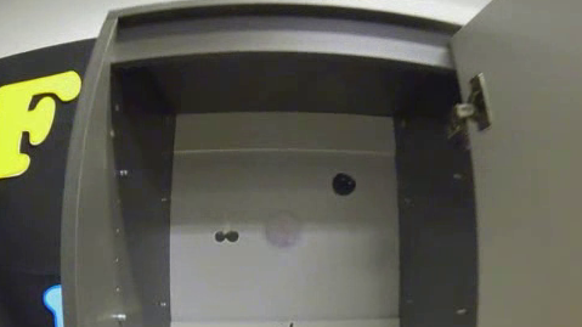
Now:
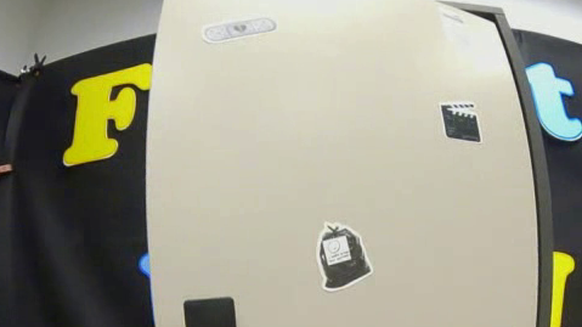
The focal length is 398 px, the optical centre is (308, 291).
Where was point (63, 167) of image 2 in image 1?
out of view
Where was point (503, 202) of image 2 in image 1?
moved
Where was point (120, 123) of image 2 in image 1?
[35, 137]
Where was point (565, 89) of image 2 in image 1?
hidden
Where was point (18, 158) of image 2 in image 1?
out of view
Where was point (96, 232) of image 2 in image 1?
out of view
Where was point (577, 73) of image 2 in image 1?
hidden
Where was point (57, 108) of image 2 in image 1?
out of view
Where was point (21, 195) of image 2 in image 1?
out of view
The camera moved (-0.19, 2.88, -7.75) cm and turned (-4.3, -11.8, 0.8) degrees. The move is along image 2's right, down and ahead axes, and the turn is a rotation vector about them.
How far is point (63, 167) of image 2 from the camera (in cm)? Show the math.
In image 1: out of view, so can't triangulate
Estimated depth ≈ 80.1 cm
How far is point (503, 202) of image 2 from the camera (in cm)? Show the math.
In image 1: it moved, so can't triangulate
Estimated depth ≈ 34.1 cm
